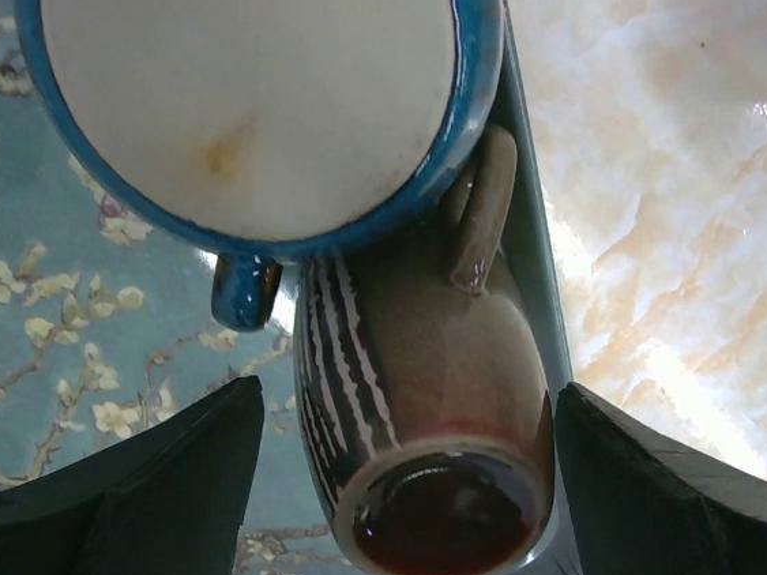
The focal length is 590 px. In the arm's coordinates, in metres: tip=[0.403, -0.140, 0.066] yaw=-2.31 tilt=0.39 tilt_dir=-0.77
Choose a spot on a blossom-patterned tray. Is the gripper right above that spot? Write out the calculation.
Blossom-patterned tray: at (51, 345)
Spot straight below the gripper: (403, 397)
Error right in the image ~ -0.111 m
Error up in the image ~ -0.005 m (measured parallel to the ground, though from here the point appears above the landing spot)
Image right, in the arm's axes = (cos(yaw), sin(yaw)) = (cos(-2.31), sin(-2.31)) = (-0.674, -0.739)
Image up, in the arm's axes = (-sin(yaw), cos(yaw)) = (0.739, -0.674)
Move = error right * image right + error up * image up = -0.111 * (-0.674, -0.739) + (-0.005) * (0.739, -0.674) = (0.071, 0.085) m
Target = tip + move = (0.403, -0.140) + (0.071, 0.085) = (0.474, -0.055) m
Distance to move = sqrt(0.071**2 + 0.085**2) = 0.111 m
Lined up (within 0.02 m)? 0.111 >= 0.02, so no
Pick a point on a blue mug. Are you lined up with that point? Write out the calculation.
Blue mug: at (271, 117)
Spot straight below the gripper: (403, 397)
Error right in the image ~ -0.022 m
Error up in the image ~ 0.072 m
Image right, in the arm's axes = (cos(yaw), sin(yaw)) = (cos(-2.31), sin(-2.31)) = (-0.674, -0.739)
Image up, in the arm's axes = (-sin(yaw), cos(yaw)) = (0.739, -0.674)
Move = error right * image right + error up * image up = -0.022 * (-0.674, -0.739) + 0.072 * (0.739, -0.674) = (0.068, -0.032) m
Target = tip + move = (0.403, -0.140) + (0.068, -0.032) = (0.471, -0.172) m
Distance to move = sqrt(0.068**2 + (-0.032)**2) = 0.075 m
Lined up (within 0.02 m)? 0.075 >= 0.02, so no
